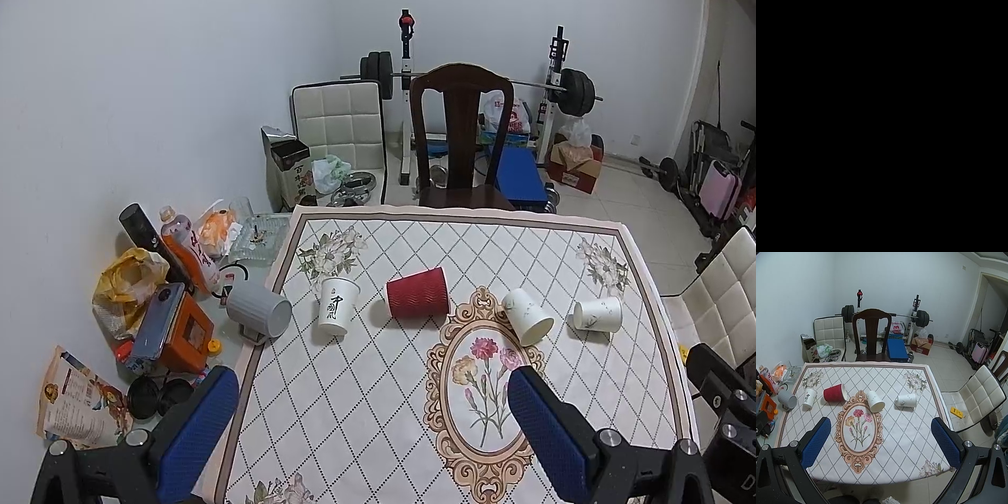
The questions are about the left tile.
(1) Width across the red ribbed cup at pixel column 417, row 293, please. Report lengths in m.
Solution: 0.103 metres
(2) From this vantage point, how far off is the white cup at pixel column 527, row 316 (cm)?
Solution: 50.7 centimetres
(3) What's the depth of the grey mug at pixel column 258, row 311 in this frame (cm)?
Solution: 54.8 centimetres
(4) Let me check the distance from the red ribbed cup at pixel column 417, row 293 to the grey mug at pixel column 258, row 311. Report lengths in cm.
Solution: 27.7 centimetres
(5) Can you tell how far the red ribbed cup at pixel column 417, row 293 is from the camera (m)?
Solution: 0.552 metres
